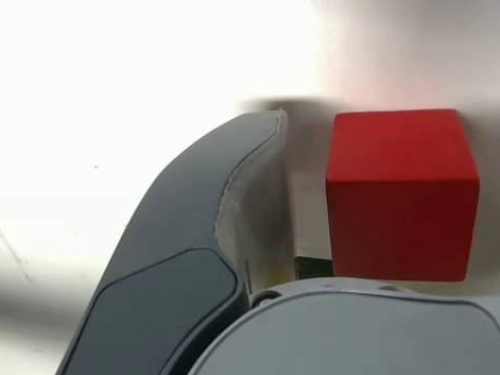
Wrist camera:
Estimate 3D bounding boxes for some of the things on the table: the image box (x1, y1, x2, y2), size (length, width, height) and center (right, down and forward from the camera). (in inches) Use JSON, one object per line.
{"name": "red cube", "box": [326, 109, 479, 282], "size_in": [1.5, 1.4, 1.7], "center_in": [1.8, 0.0, 5.0]}

